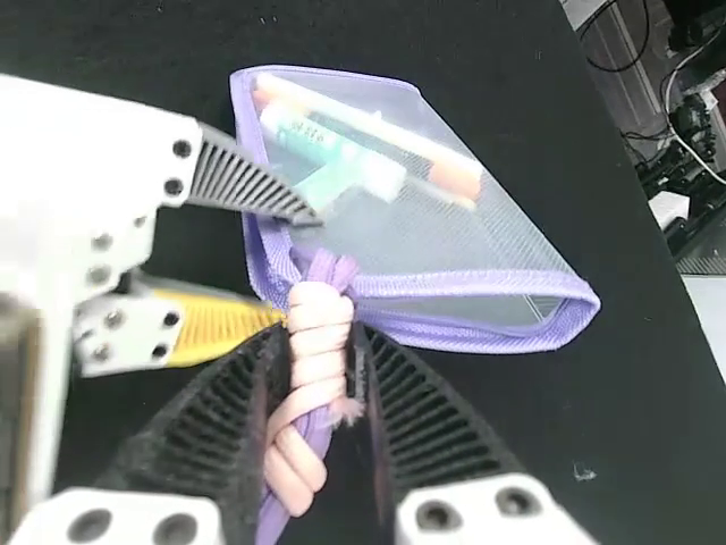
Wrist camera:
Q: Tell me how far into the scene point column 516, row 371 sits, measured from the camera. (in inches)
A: about 15.0 in
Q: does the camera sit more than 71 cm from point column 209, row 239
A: nope
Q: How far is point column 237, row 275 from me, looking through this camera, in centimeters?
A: about 31.3 cm
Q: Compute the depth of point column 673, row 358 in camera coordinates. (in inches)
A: about 17.3 in
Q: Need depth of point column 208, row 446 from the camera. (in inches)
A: about 3.5 in
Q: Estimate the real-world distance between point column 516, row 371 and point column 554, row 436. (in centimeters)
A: about 6.1 cm
